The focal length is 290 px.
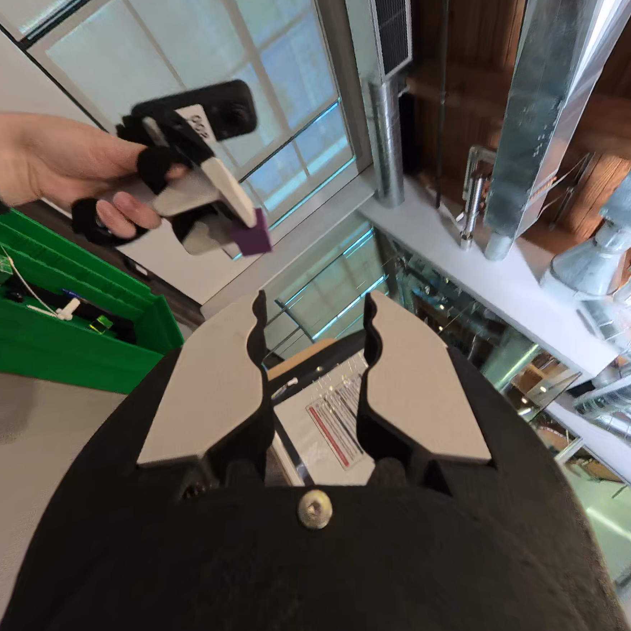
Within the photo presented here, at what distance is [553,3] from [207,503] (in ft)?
6.84

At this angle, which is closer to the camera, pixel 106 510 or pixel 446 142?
pixel 106 510

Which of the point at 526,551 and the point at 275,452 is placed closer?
the point at 526,551

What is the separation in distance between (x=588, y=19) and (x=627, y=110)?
0.98 metres

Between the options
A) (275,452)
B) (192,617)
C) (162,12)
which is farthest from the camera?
(162,12)

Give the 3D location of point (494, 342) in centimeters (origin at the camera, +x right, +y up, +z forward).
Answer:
(259.9, -39.4, 418.8)

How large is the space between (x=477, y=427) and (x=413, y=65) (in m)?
3.60

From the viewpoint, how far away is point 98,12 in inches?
71.67

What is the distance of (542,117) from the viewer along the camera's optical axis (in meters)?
1.58

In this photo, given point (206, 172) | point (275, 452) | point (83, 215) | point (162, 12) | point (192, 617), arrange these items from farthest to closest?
point (162, 12) → point (275, 452) → point (83, 215) → point (206, 172) → point (192, 617)

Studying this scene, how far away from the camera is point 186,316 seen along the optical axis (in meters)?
3.23

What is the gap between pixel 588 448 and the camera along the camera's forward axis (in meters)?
3.07

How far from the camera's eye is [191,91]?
0.852 feet

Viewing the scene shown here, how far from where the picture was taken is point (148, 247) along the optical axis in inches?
114.41

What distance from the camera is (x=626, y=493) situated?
3.42 metres

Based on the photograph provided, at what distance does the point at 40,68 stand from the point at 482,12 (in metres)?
3.06

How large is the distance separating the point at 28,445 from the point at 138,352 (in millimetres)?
148

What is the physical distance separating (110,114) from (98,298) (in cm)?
247.6

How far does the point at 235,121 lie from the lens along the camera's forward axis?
0.923 ft

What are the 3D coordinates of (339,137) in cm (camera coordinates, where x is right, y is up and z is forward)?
(28.4, 211.9, 338.2)

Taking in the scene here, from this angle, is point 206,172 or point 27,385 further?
point 27,385

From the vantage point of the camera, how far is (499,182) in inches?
83.22

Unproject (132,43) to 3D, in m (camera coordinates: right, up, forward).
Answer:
(-1.281, 1.907, 1.988)
